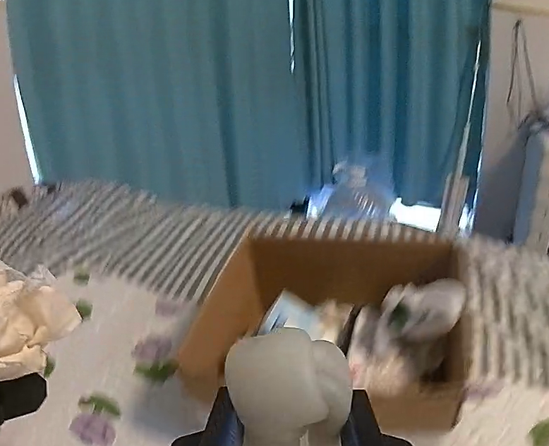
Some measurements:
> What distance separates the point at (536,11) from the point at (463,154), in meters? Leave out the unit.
0.795
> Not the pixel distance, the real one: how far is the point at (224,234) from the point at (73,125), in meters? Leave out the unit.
0.672
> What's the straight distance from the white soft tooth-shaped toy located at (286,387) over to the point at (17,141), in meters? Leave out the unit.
0.969
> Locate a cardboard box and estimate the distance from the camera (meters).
(222,316), 0.389 m
